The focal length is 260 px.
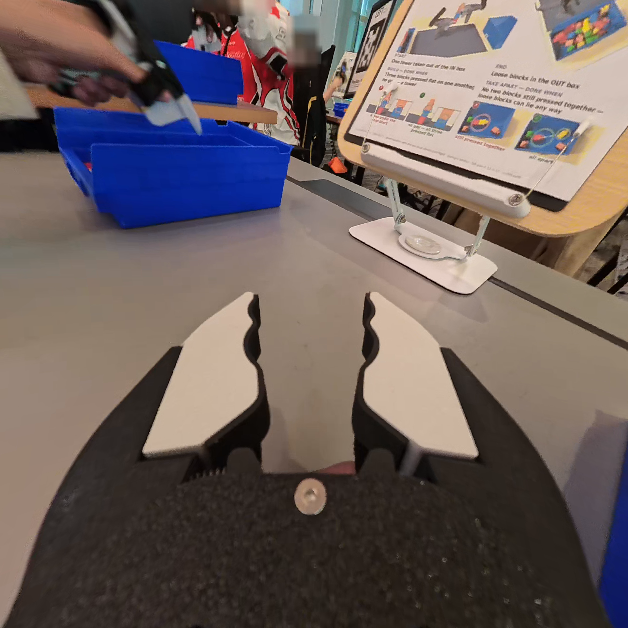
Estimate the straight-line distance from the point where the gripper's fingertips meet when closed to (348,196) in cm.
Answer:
56.5

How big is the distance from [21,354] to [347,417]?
251mm

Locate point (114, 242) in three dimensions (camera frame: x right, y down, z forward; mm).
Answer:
(-249, -89, 329)

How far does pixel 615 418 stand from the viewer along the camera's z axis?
24.6 centimetres

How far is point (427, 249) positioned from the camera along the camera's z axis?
0.440 m

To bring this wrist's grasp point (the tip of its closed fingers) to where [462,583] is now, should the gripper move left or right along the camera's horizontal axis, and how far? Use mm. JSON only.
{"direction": "right", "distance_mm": 23}

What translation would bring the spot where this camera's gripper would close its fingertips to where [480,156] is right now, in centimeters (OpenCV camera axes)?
(18.8, -16.8, 15.3)

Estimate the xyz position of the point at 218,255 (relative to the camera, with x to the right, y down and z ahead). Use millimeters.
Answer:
(-125, -77, 346)

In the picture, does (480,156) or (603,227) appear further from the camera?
(603,227)

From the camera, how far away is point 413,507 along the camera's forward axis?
1.88 inches

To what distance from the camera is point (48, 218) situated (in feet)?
1.129

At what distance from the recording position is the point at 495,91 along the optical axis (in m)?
0.291

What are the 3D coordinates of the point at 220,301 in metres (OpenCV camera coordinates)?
(-0.099, -0.013, 0.280)

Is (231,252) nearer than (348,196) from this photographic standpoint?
Yes

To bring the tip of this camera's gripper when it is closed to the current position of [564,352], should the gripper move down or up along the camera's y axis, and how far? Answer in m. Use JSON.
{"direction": "down", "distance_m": 0.054}

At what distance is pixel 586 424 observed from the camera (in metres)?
0.235

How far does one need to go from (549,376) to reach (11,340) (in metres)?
0.487

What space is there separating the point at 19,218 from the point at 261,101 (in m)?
1.181

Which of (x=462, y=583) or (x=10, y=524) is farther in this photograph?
(x=10, y=524)

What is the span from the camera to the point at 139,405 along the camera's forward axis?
7.0 cm

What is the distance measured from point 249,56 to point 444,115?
3.757ft

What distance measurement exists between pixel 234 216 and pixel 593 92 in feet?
1.459

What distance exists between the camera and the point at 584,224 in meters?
0.254

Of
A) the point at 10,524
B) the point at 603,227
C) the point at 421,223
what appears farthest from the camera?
the point at 603,227

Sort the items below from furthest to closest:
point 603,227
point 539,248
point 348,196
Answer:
point 539,248
point 603,227
point 348,196

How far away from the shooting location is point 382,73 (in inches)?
14.18

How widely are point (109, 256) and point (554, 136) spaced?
0.494 metres
